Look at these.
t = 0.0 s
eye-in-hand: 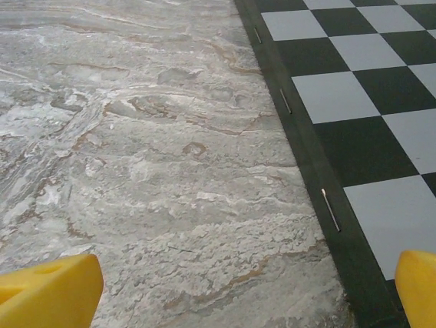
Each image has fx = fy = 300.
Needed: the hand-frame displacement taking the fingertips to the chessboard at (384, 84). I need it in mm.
Right: 83 mm, up: 33 mm, forward: 112 mm.

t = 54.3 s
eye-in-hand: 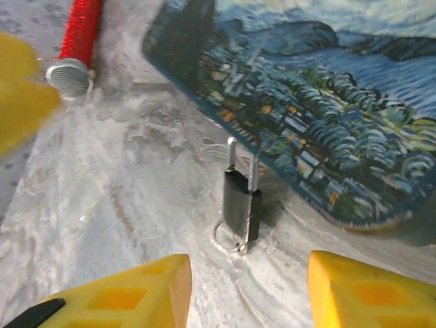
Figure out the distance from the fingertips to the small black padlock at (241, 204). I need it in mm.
63 mm.

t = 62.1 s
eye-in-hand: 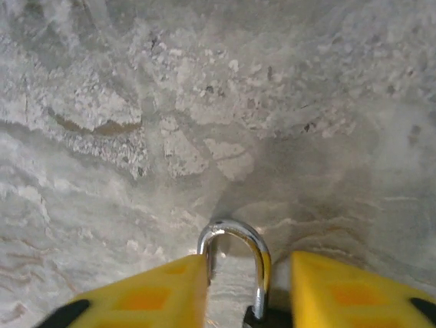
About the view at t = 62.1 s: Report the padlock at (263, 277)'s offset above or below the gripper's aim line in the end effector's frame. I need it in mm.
Down: 4 mm.

